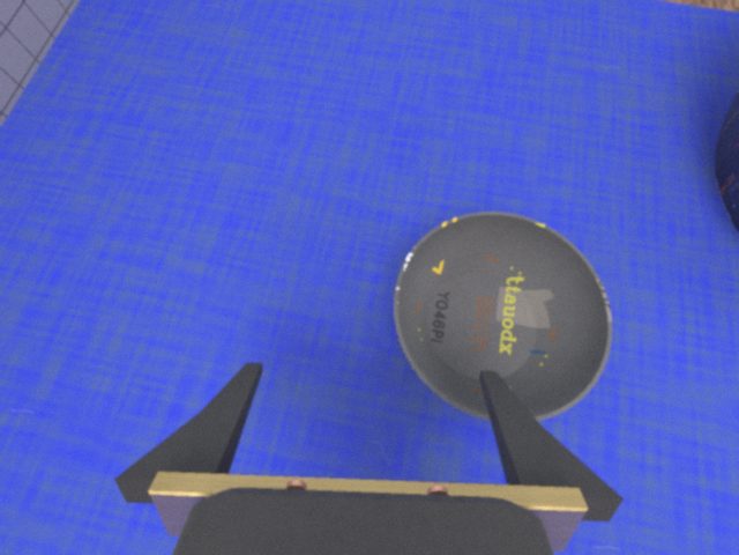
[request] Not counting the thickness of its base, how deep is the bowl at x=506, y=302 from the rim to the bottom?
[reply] 3.5 cm
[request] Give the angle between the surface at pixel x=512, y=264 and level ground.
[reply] 49°
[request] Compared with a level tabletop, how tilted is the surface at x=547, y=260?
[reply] 64°
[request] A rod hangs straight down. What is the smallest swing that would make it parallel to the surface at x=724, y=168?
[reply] 25°
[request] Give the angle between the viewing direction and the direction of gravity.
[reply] 19°
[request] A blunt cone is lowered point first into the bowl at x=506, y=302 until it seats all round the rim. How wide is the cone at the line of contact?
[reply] 10.0 cm
